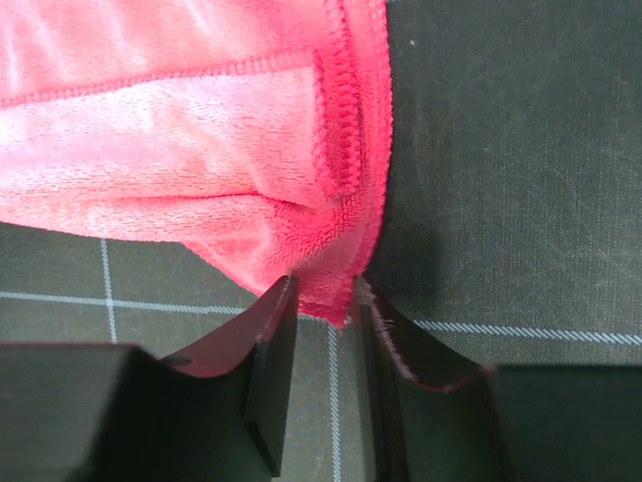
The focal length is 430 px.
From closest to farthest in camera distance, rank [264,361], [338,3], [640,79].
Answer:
[264,361] → [640,79] → [338,3]

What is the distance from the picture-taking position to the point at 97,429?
0.032m

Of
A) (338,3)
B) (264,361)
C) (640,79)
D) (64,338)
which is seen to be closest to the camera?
(264,361)

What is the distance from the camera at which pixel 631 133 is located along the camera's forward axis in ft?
0.382

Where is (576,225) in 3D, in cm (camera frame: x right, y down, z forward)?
(7.7, -0.5, 12.5)

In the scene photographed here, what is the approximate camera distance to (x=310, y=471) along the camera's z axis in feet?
0.558

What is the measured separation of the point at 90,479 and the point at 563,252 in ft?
0.435

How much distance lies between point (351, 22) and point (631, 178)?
3.80 inches

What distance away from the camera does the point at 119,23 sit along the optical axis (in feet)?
0.528

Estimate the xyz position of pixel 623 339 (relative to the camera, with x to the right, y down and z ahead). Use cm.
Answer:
(9.1, 3.0, 12.4)

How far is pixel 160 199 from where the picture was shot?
0.157 metres

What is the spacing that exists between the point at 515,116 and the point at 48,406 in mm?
134

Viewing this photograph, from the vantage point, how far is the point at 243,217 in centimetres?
14.5

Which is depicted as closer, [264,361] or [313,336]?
[264,361]

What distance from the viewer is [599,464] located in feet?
0.095

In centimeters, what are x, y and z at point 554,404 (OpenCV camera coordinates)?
(1.8, 1.2, 3.2)

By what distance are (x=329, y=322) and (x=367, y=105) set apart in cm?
7.6

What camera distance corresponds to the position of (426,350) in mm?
86

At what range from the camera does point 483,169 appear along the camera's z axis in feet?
0.434

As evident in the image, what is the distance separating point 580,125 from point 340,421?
0.131 m

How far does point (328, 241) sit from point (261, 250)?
0.025 metres

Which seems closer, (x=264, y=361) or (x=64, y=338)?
(x=264, y=361)

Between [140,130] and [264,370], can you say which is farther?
[140,130]
